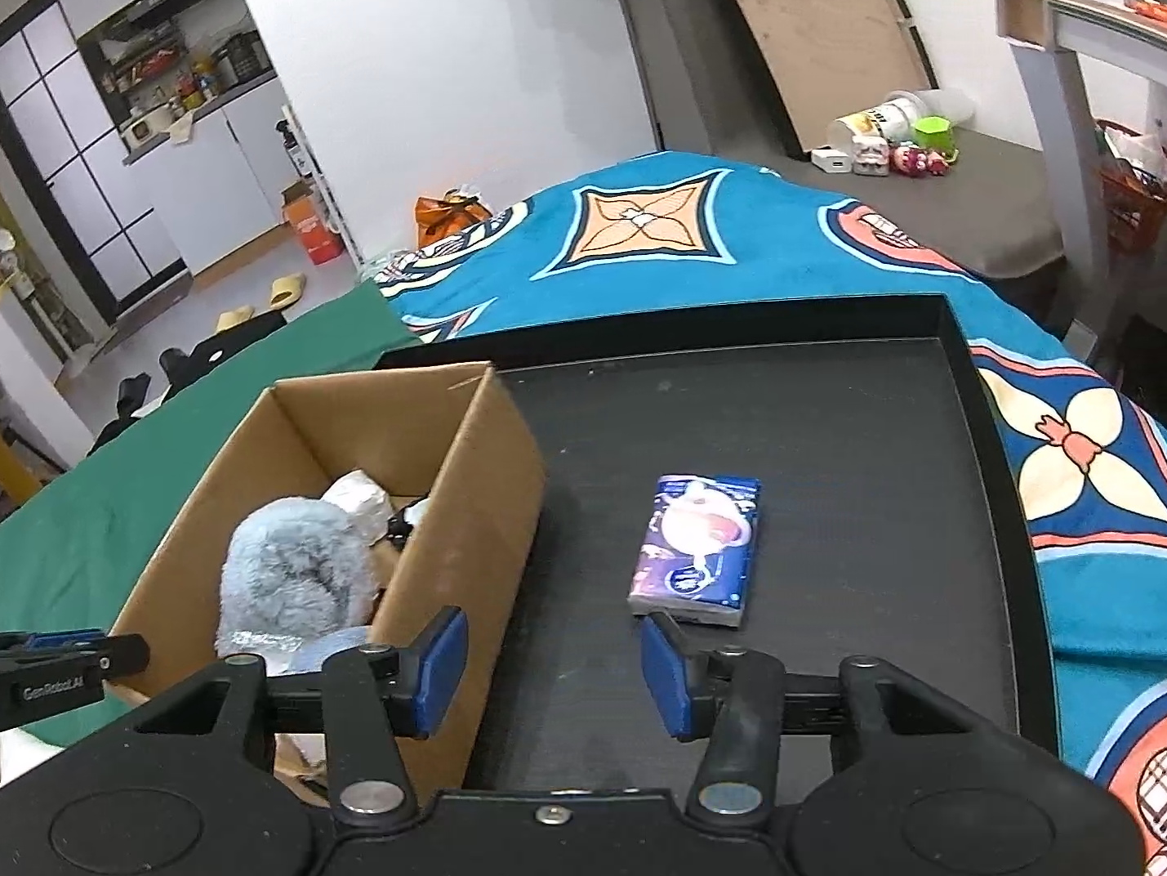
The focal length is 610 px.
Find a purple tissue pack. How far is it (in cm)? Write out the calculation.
Location: (697, 554)
Endpoints: (645, 539), (752, 554)
Span in pixels = √((752 - 645)² + (554 - 539)²) = 108 px
True span ≈ 5.1 cm
Depth = focal length · true span / span in pixels = 610 · 5.1 / 108 = 28.8 cm
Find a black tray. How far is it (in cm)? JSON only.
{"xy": [892, 528], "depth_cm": 26.6}
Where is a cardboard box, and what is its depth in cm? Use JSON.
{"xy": [483, 531], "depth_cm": 25.5}
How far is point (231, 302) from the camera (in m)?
2.14
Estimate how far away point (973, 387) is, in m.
0.27
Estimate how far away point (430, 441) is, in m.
0.33
